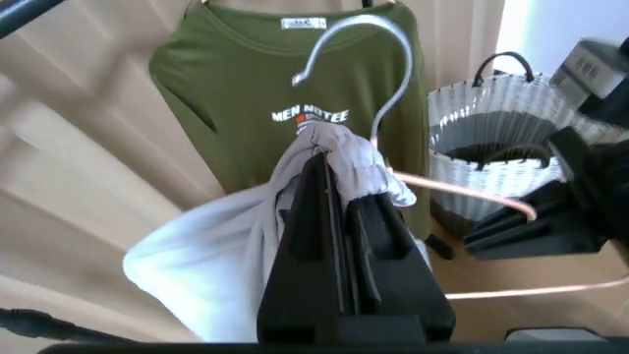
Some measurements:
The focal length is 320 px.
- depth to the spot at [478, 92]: 93.9 centimeters
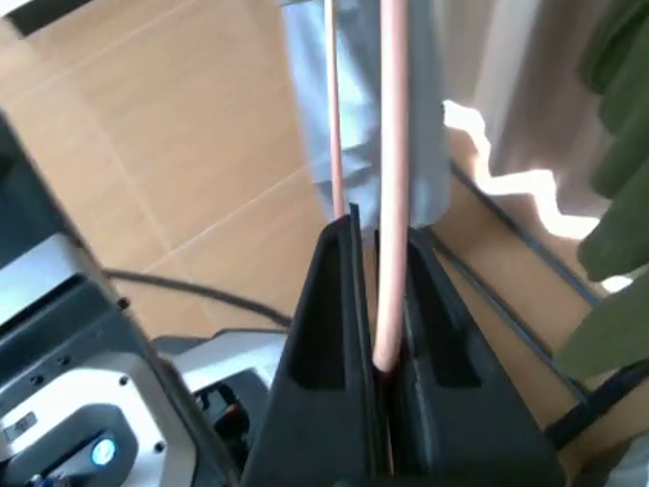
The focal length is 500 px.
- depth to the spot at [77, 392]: 38.1 centimeters
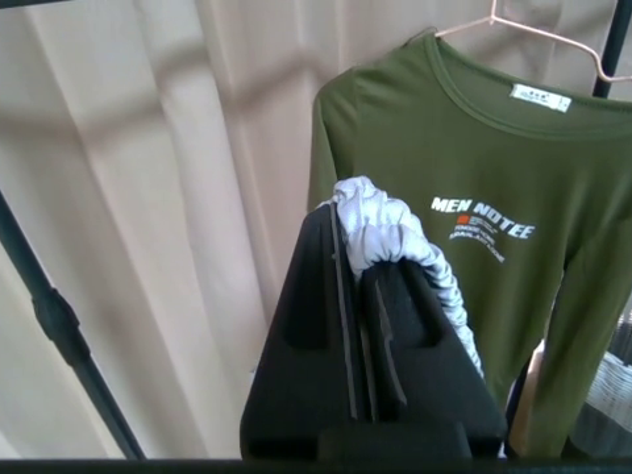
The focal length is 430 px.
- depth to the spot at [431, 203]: 57.4 centimeters
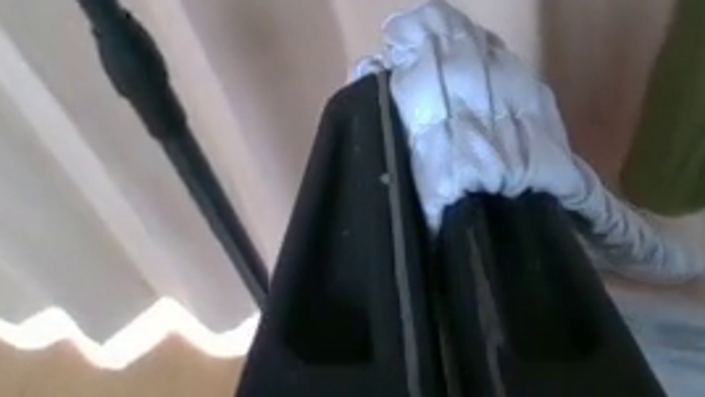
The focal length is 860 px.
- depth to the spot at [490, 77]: 11.9 centimeters
